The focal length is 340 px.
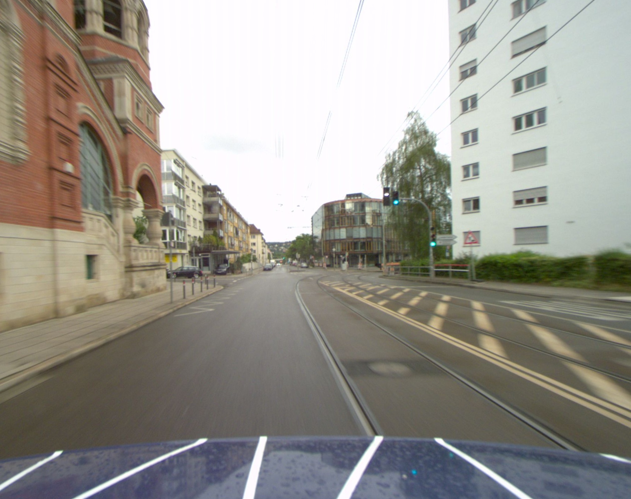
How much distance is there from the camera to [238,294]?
1789 centimetres

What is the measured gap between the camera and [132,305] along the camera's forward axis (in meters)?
13.0

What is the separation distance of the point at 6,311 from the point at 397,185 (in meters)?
37.5

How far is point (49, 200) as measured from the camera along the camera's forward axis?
8.88 m

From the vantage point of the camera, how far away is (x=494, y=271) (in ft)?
71.3

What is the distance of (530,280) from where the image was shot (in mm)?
19208

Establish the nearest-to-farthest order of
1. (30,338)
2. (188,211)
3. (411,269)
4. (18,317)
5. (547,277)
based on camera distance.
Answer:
(30,338)
(18,317)
(547,277)
(411,269)
(188,211)

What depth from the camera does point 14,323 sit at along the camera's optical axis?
7.38 metres

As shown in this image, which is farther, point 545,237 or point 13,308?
point 545,237

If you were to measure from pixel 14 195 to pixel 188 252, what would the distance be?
36000 mm

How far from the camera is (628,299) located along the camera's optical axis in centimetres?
1357

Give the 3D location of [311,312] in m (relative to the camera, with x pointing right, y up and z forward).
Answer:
(-0.25, -2.10, 11.39)

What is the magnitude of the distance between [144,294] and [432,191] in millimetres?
28623

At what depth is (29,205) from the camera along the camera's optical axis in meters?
8.16

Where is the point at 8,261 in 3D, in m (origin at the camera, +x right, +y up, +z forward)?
(-7.57, -0.28, 7.33)

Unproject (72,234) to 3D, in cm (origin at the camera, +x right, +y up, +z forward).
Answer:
(-774, 49, 977)

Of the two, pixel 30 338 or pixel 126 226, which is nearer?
pixel 30 338

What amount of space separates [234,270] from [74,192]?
131ft

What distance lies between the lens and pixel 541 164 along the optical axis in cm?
2739

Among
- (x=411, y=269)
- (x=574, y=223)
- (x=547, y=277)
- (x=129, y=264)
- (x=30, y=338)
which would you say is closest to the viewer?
(x=30, y=338)

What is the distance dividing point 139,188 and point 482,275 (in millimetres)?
20989

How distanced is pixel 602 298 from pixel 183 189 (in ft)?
134
